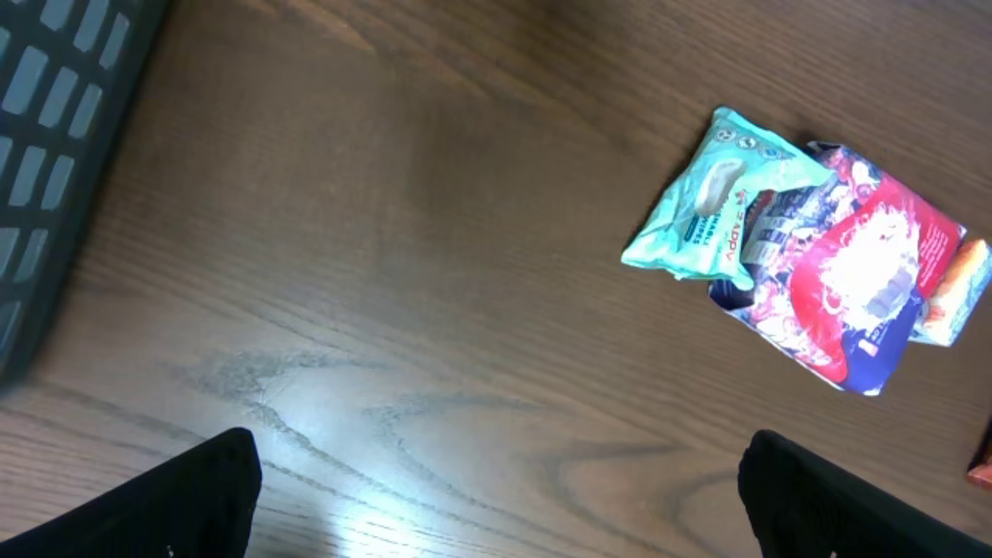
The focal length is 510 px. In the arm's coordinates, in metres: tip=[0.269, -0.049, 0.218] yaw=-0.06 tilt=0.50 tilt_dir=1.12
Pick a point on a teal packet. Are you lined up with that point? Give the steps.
Teal packet: pixel (687, 242)
Where the gripper would land: (422, 332)
Offset right in the picture: about 0.162 m
Offset up in the picture: about 0.060 m
Picture right, in the arm's axes = (cos(yaw), sin(yaw)) = (cos(-0.06), sin(-0.06)) = (0.998, -0.060)
Picture up, in the arm's axes = (-sin(yaw), cos(yaw)) = (0.060, 0.998)
Move = offset right * picture right + offset up * picture up = 0.162 * (0.998, -0.060) + 0.060 * (0.060, 0.998) = (0.165, 0.050) m
New position = tip + move = (0.269, -0.049) + (0.165, 0.050) = (0.434, 0.001) m
Length of the move = sqrt(0.165^2 + 0.050^2) = 0.172 m
Lined up (within 0.02 m)? 0.172 >= 0.02, so no
